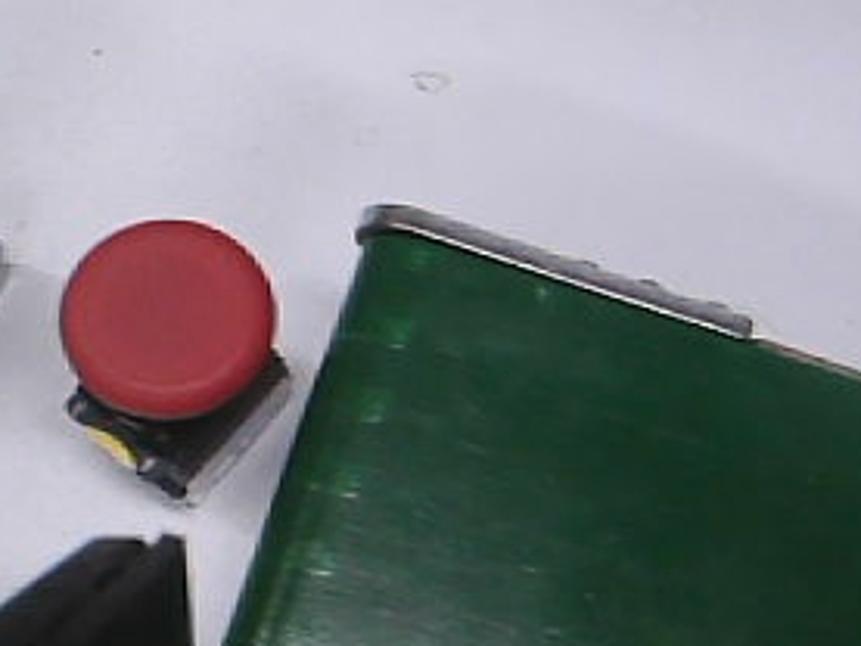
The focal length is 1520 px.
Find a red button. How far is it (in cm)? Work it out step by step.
Location: (169, 312)
Opposite edges: (60, 319), (275, 319)
Size in pixels = 275 − 60 = 215 px
True size ≈ 3.8 cm
Depth = focal length × true size ÷ size in pixels = 1520 × 3.8 ÷ 215 = 26.9 cm
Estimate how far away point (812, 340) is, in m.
0.385
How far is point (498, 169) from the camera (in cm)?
38.6
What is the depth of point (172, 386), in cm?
27.7
